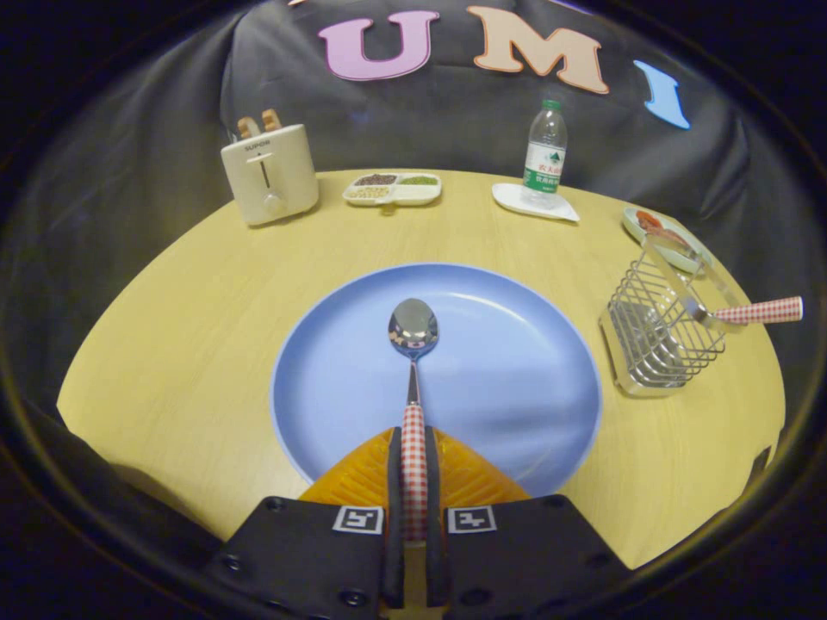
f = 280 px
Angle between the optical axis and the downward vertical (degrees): 42
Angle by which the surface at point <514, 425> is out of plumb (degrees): 82
